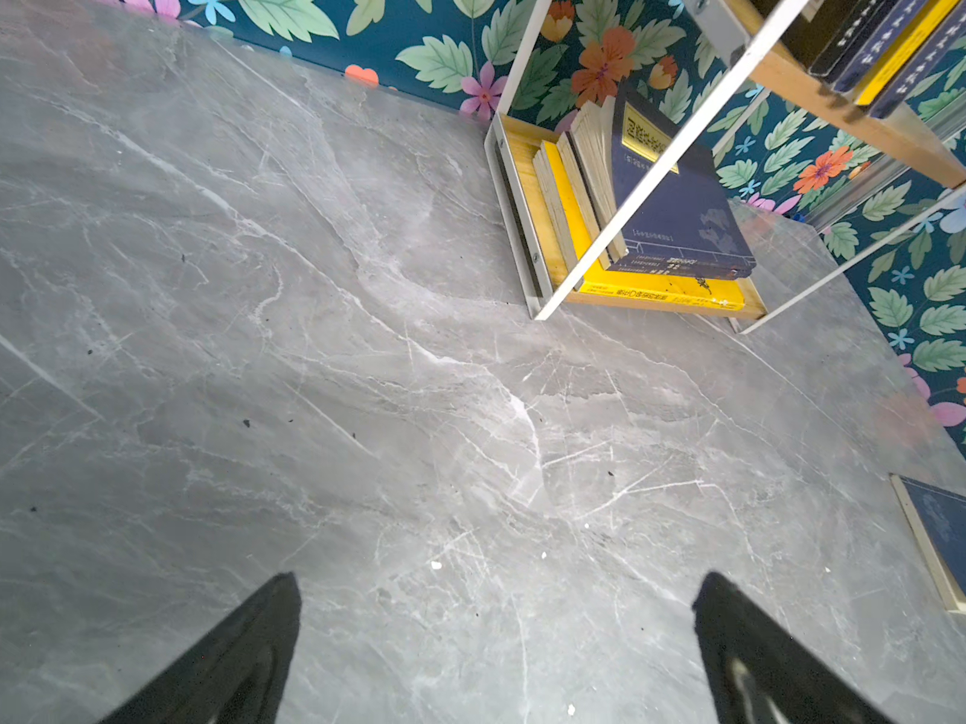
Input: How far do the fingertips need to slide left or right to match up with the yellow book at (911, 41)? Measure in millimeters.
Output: right 192
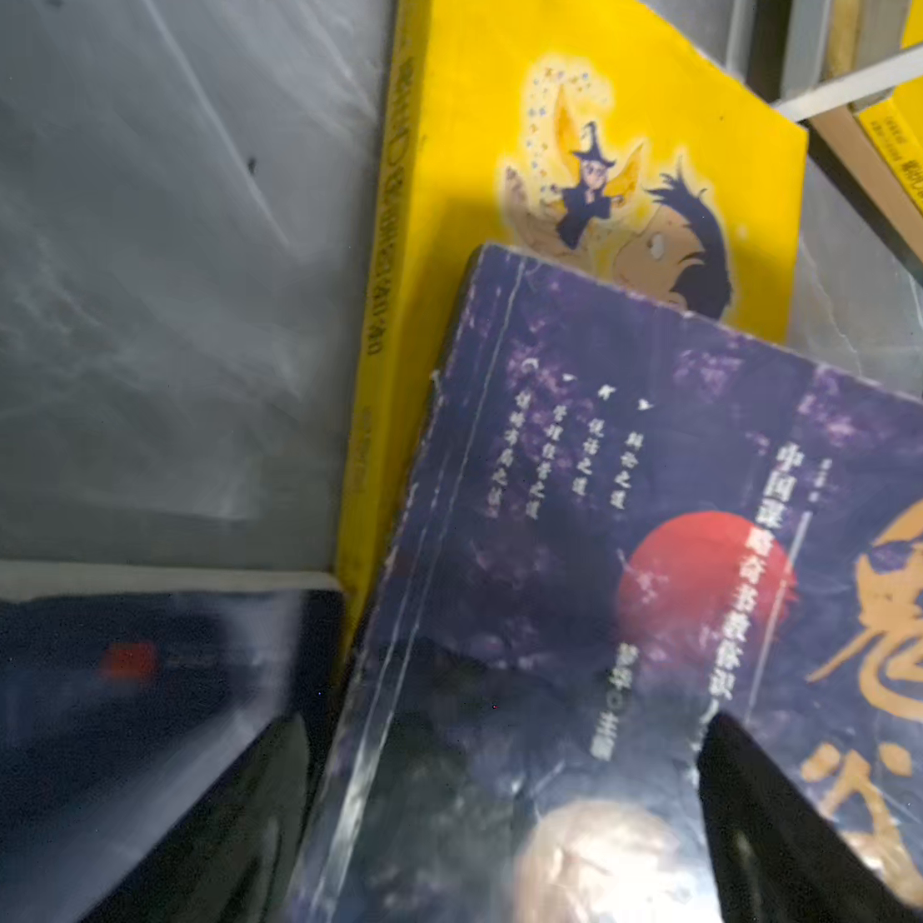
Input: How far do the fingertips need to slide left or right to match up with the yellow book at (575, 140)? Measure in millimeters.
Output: right 19
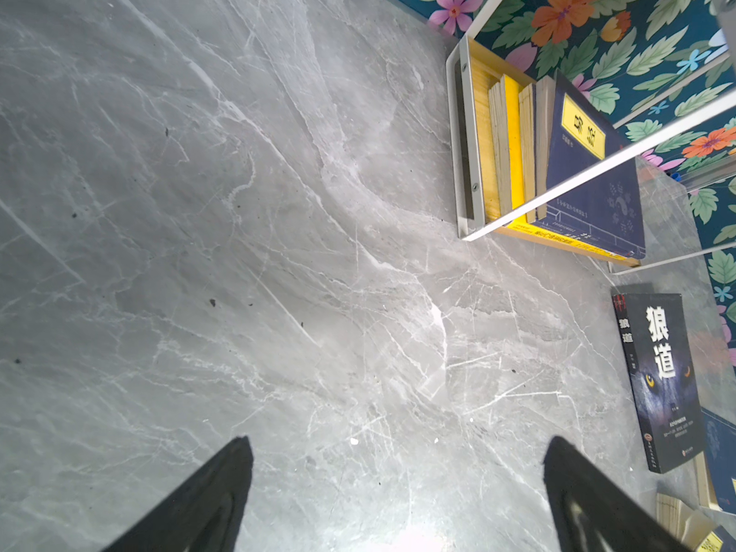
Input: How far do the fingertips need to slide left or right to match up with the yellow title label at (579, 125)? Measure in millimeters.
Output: right 183
